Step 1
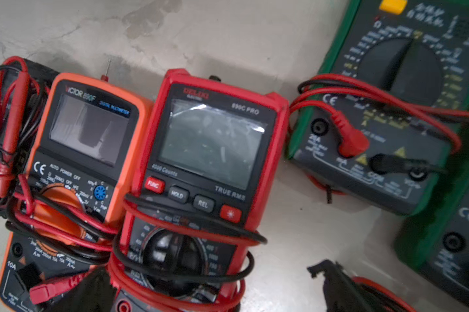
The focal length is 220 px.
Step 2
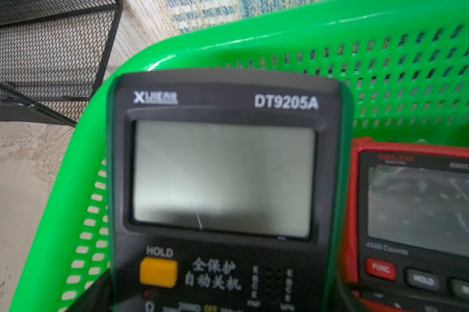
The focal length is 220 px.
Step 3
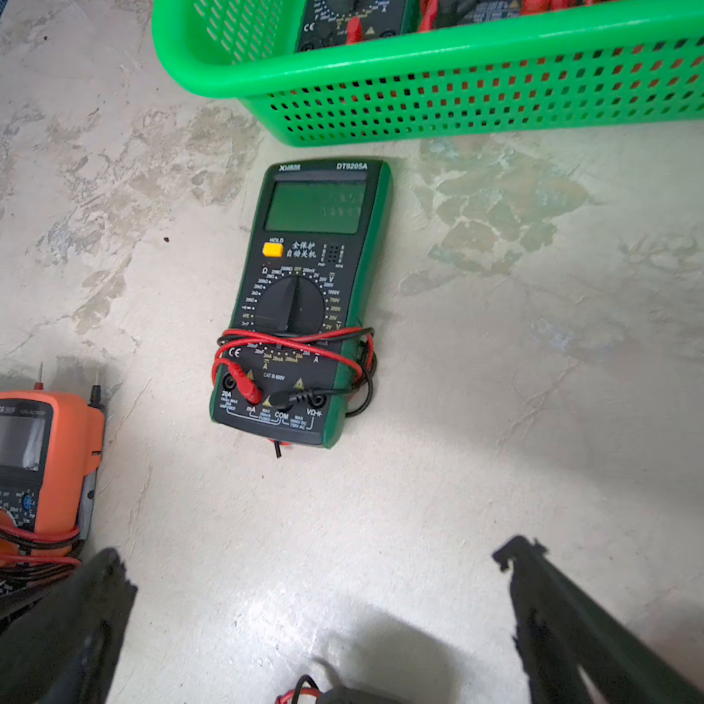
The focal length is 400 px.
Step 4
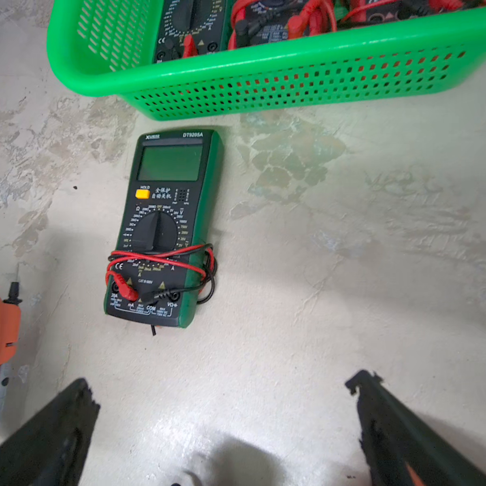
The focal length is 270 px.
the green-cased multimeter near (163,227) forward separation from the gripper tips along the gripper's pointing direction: 157 millimeters
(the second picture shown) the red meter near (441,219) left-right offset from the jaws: right by 110 millimeters
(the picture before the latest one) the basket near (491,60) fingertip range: 196 millimeters
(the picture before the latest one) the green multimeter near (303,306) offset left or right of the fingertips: left by 9 millimeters
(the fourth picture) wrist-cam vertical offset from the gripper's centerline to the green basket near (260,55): up by 109 millimeters
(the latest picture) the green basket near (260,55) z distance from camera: 170 millimeters
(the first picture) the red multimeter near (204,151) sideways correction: left by 8 millimeters
